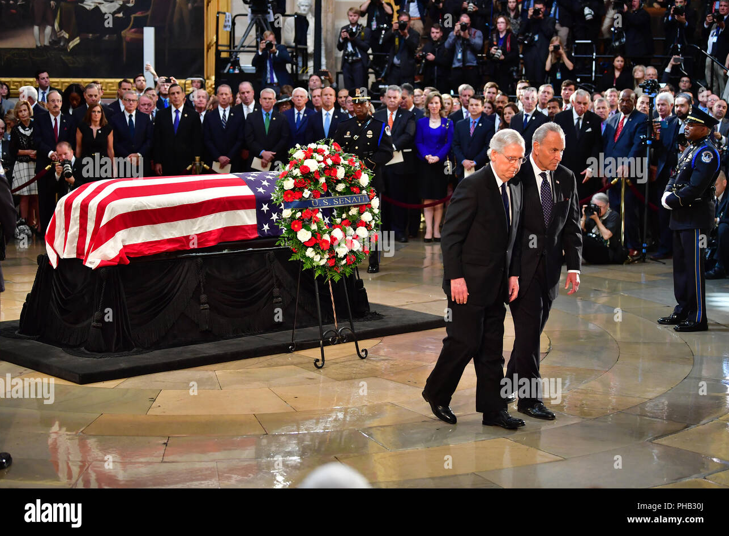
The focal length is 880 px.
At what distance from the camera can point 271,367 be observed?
633 centimetres

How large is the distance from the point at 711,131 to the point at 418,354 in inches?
127

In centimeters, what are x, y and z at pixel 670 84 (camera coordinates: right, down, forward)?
(486, -292, 1392)

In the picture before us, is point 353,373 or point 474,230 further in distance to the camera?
point 353,373

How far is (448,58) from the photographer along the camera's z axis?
49.3ft

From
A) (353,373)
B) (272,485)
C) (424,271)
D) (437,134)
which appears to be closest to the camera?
(272,485)

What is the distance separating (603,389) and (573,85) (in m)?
7.47

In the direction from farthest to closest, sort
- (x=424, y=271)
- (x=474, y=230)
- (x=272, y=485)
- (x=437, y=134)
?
1. (x=437, y=134)
2. (x=424, y=271)
3. (x=474, y=230)
4. (x=272, y=485)

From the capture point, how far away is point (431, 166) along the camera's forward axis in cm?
1227

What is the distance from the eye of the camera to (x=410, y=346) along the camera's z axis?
7.01 meters

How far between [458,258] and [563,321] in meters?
3.35

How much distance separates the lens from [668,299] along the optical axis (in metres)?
8.86

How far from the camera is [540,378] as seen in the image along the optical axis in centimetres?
541

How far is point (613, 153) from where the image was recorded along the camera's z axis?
1132 centimetres

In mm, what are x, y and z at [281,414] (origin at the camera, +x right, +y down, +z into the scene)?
(-497, 878, 5245)

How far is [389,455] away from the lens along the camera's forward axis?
4511 millimetres

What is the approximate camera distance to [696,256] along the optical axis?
7.51 metres

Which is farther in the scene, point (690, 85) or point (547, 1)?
point (547, 1)

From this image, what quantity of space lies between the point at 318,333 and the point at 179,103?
16.7ft

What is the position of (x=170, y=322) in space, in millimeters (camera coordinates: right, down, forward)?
(-1479, 415, 6683)

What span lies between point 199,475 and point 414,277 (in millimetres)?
5963

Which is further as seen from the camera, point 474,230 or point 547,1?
point 547,1

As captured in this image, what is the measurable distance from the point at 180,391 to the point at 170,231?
154 centimetres
